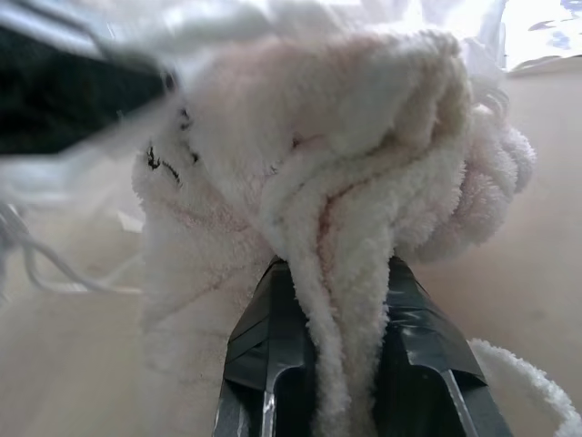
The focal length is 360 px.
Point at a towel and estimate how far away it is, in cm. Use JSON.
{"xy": [336, 154], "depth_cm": 6.6}
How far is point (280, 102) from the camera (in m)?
0.066
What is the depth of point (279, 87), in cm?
6.5
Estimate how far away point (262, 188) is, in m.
0.075
